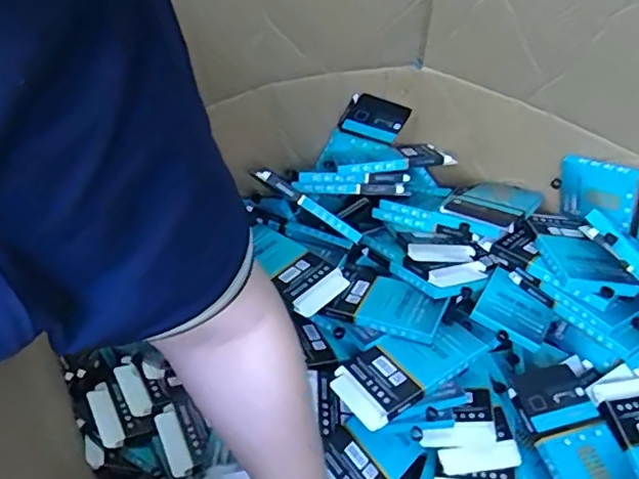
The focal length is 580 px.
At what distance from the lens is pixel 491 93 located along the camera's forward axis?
2.202 feet

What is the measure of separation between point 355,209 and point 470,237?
172mm

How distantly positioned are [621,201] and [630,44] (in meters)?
0.17

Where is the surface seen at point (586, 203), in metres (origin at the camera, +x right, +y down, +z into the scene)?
(0.301, -0.041, 0.656)

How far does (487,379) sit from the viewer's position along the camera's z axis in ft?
2.04

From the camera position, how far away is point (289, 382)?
0.35 m

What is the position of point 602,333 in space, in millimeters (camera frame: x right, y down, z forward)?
(283, 94, 580)

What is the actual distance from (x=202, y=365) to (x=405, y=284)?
362 millimetres

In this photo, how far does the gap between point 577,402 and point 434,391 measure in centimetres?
14.1

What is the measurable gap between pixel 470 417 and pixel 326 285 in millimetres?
209

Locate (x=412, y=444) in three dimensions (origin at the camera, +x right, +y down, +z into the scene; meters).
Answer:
(0.095, 0.211, 0.596)

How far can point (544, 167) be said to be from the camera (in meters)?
0.69

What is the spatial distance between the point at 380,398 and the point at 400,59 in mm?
381

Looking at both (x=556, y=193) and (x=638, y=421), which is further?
(x=556, y=193)

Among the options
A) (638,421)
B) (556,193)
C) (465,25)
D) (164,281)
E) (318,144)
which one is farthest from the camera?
(318,144)

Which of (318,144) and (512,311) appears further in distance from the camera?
(318,144)

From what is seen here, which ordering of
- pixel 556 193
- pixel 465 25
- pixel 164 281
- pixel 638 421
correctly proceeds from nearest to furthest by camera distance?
pixel 164 281 → pixel 638 421 → pixel 465 25 → pixel 556 193

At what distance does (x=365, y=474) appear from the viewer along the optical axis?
0.57m

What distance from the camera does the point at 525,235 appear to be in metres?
0.65

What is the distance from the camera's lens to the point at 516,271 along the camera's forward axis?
25.30 inches

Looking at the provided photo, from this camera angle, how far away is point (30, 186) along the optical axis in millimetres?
174

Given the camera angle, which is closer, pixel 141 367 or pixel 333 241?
pixel 141 367

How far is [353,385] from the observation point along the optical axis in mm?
585
